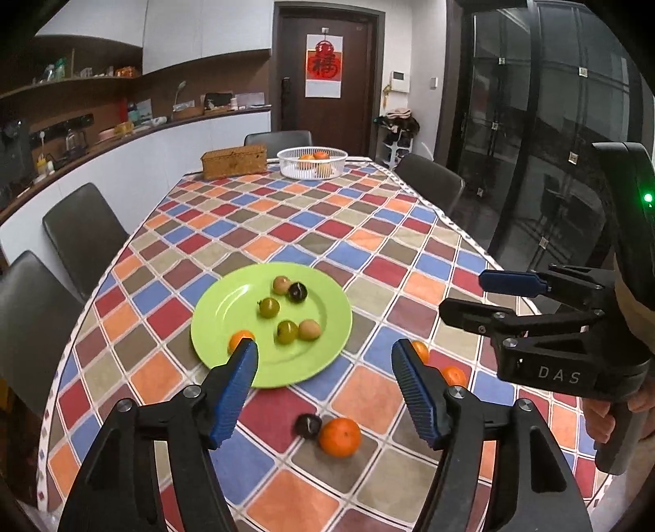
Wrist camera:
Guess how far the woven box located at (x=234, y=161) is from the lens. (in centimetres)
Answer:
~83.1 cm
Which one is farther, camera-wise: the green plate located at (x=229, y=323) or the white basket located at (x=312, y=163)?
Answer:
the white basket
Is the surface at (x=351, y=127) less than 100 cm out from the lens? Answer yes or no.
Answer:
no
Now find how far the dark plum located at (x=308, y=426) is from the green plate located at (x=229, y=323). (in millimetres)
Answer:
~181 mm
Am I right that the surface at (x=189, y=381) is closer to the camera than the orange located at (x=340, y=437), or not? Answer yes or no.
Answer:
no
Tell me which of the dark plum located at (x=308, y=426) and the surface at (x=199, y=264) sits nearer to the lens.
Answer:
the dark plum located at (x=308, y=426)
